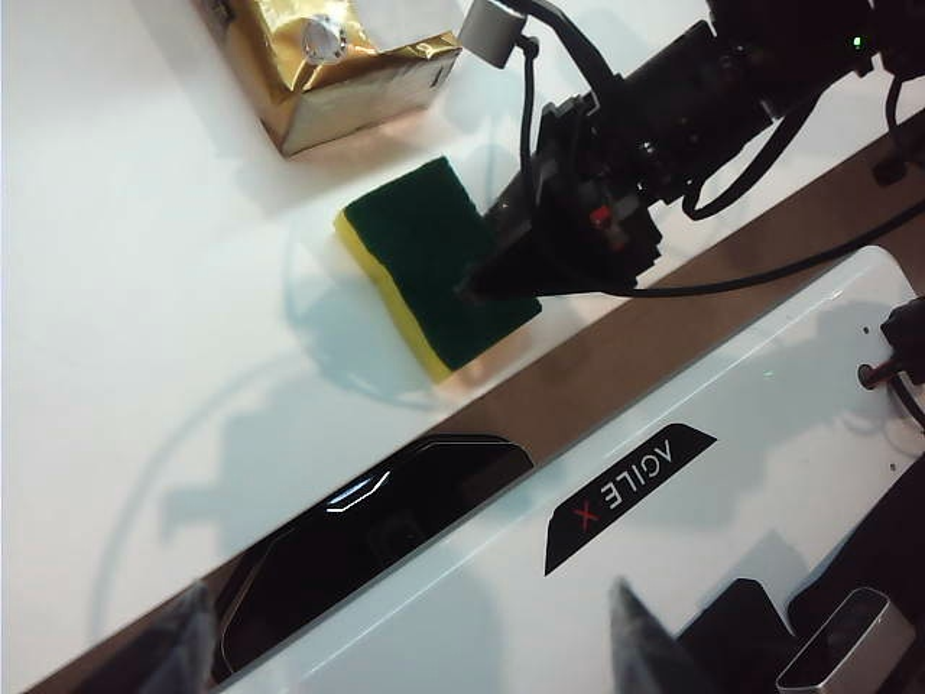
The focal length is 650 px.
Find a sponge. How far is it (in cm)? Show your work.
Location: (415, 232)
Opposite edges: (384, 185), (488, 347)
Apparent span = √((488 - 384)² + (347 - 185)²) = 193 px
Physical span ≈ 10.1 cm
Distance from the camera = focal length · physical span / apparent span = 650 · 10.1 / 193 = 34.0 cm
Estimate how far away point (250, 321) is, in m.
0.331
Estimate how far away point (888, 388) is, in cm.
50.7
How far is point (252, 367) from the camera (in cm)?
32.7
